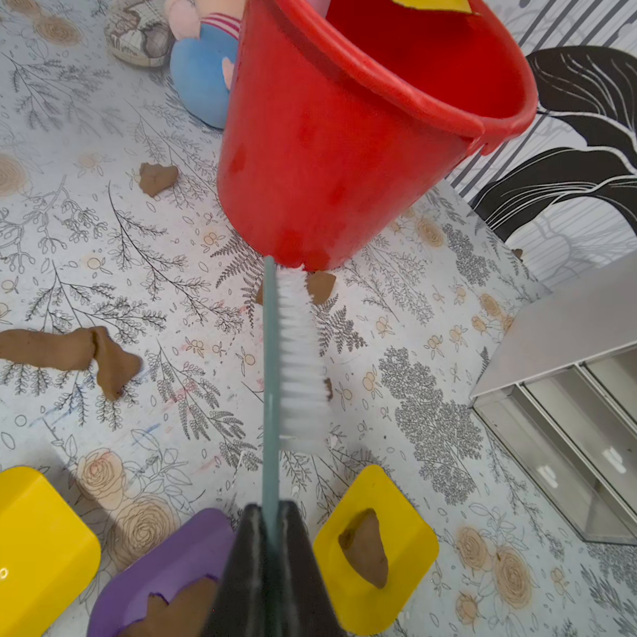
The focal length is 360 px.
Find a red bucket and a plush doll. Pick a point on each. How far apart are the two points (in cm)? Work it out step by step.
Red bucket: at (375, 94), depth ≈ 18.2 cm
Plush doll: at (205, 25), depth ≈ 31.0 cm
Offset in the image plane ≈ 17.1 cm
Depth offset = 31.0 - 18.2 = 12.8 cm
Straight-line distance = √(offset in the image plane² + depth offset²) = √(17.1² + 12.8²) = 21.4 cm
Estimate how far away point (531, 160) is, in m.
0.464
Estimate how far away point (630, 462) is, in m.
0.275
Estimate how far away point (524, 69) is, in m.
0.245
